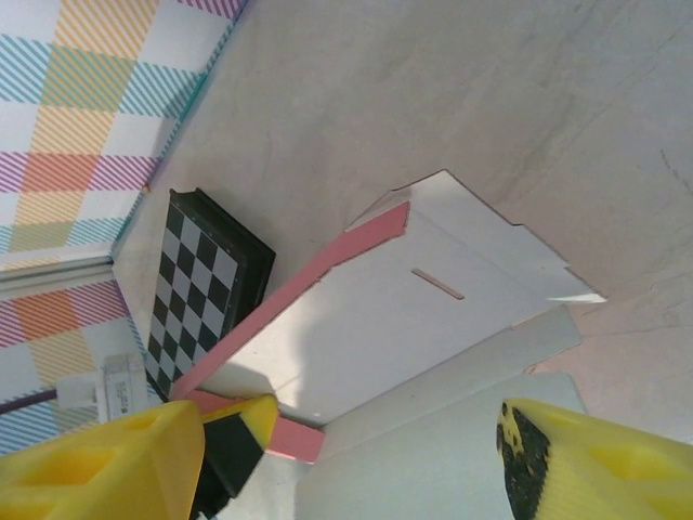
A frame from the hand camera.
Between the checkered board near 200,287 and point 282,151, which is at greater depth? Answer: checkered board near 200,287
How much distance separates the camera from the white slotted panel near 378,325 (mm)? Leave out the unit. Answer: 255
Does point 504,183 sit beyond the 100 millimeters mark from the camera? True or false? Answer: True.
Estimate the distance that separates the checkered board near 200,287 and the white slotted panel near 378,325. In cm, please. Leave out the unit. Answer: 37.6
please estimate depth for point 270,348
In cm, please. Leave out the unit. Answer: 26.7
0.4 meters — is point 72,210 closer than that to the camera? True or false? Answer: False.
